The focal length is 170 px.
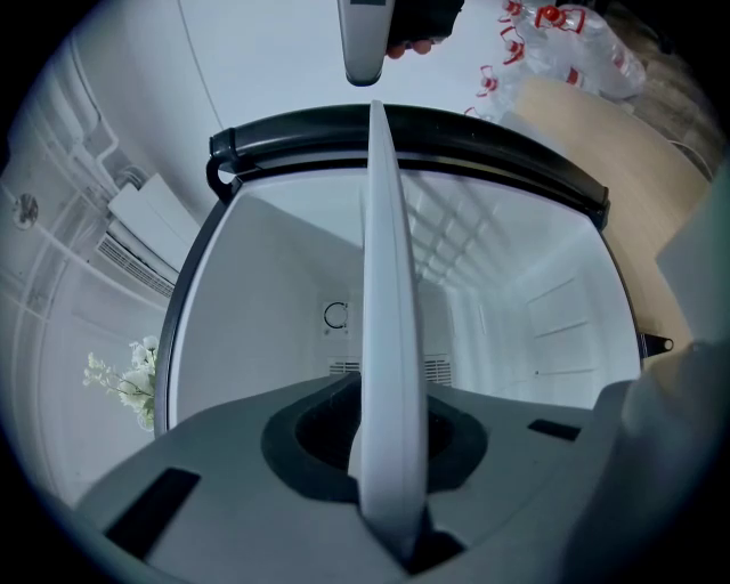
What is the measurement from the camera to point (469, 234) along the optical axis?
171 mm

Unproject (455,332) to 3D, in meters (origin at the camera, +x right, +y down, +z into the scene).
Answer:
(0.149, 0.073, 0.265)

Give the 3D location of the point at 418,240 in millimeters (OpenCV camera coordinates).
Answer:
(58, -54, 184)

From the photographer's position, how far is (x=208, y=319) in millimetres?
90

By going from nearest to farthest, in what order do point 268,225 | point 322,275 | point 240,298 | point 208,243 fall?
point 208,243 → point 240,298 → point 268,225 → point 322,275

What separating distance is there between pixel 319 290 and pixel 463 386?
29.1cm

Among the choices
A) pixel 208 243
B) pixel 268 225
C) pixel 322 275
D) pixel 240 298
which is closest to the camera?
pixel 208 243

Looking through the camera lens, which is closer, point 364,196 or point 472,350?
point 364,196

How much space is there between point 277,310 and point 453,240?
0.21 m

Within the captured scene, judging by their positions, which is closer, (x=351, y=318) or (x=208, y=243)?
(x=208, y=243)

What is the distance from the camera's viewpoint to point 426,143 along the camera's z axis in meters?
0.11

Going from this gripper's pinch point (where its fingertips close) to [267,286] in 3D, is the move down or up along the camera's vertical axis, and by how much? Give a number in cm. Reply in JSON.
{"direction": "up", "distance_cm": 5.5}

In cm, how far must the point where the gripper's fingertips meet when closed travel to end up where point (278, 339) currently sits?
11.9

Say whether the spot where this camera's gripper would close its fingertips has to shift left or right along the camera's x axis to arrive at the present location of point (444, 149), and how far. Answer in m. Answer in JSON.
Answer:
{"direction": "right", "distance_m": 0.055}

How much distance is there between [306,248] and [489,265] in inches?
9.92

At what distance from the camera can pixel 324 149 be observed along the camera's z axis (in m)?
0.11

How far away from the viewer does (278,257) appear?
175 millimetres

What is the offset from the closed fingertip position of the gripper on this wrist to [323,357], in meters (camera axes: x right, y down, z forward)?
(-0.076, 0.056, 0.148)

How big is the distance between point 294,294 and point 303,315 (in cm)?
3.9

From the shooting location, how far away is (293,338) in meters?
0.20

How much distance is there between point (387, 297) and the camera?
0.07 metres

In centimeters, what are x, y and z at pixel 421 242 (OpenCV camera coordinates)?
(6.2, -5.3, 18.7)

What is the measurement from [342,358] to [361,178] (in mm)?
244

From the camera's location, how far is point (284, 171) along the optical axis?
122 millimetres

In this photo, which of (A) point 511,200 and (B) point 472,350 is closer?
(A) point 511,200

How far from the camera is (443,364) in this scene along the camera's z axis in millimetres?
251

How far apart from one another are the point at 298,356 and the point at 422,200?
0.23m
